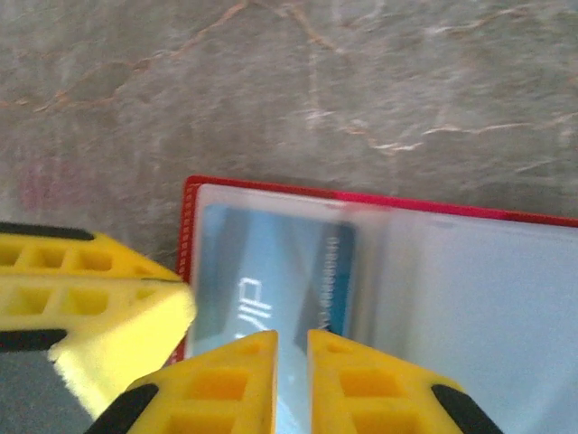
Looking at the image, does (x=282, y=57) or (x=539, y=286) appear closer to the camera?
(x=539, y=286)

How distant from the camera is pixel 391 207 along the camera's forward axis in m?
0.097

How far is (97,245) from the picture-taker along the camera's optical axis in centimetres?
11.2

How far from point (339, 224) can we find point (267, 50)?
0.208 ft

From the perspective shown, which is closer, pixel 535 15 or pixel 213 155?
pixel 535 15

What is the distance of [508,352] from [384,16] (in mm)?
91

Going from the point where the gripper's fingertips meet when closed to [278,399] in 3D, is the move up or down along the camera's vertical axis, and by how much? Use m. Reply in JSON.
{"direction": "down", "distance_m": 0.022}

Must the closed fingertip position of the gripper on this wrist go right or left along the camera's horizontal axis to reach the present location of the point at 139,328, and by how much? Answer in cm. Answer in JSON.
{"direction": "left", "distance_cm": 4.1}

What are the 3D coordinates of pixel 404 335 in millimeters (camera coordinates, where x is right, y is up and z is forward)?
(29, -32, 91)

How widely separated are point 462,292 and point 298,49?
8.5 centimetres

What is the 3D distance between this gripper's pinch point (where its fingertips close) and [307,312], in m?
0.013

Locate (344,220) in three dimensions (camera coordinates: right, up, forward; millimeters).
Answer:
(15, -2, 103)

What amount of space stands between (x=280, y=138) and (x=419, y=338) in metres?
0.072

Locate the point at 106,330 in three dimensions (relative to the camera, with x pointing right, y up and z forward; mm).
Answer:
(-45, -28, 84)

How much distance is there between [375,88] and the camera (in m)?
0.099

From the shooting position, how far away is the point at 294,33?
0.367 feet

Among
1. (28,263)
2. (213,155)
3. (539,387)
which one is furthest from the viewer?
(213,155)

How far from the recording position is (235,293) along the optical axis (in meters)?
0.118

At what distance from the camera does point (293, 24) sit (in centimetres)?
11.2

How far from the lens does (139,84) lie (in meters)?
0.151

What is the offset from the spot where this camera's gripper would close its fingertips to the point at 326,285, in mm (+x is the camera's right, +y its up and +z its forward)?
(9, 15, 8)

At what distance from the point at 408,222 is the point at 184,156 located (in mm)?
88

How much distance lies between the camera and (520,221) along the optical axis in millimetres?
82

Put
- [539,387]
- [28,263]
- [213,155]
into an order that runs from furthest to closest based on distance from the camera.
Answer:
[213,155], [28,263], [539,387]

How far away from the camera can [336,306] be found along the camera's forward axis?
100 mm

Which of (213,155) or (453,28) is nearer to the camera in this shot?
(453,28)

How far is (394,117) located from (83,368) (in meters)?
0.099
